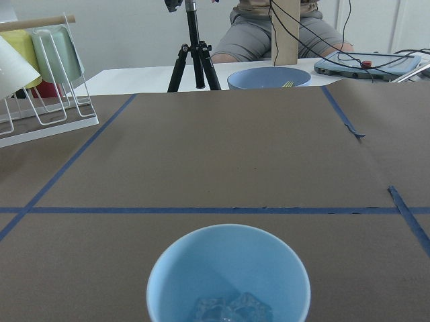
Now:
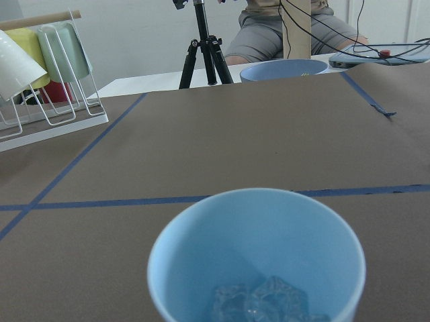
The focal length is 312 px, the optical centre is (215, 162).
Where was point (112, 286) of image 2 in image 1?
[104, 290]
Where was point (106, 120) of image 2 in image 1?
[97, 122]
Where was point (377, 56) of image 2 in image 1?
[359, 66]
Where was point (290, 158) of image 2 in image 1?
[267, 174]
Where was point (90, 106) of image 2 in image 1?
[80, 106]
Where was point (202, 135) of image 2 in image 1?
[188, 144]
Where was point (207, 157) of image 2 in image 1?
[193, 168]
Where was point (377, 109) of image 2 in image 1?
[350, 129]
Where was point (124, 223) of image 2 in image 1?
[115, 231]
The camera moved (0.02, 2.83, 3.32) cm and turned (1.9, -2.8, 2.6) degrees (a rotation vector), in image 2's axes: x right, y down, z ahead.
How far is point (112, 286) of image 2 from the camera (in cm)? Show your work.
In image 1: (104, 290)
Lens distortion: small
Without the rotation = (104, 290) rotated by (-1.9, 2.8, -2.6) degrees = (126, 305)
Parallax in y = 305 − 286 = 19 px
Pixels from centre = 305 − 162 = 143 px
Depth = (focal length × move down − pixels from centre × move ahead) / parallax = (312 × 2.83 − 143 × 3.32) / 19 = (882.96 − 474.76) / 19 = 408.2 / 19 = 21.5 cm
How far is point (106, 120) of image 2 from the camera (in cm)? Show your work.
In image 1: (97, 122)
Lens distortion: small
Without the rotation = (97, 122) rotated by (-1.9, 2.8, -2.6) degrees = (113, 138)
Parallax in y = 138 − 120 = 18 px
Pixels from centre = 138 − 162 = -24 px
Depth = (focal length × move down − pixels from centre × move ahead) / parallax = (312 × 2.83 − (-24) × 3.32) / 18 = (882.96 − (-79.68)) / 18 = 962.64 / 18 = 53.5 cm
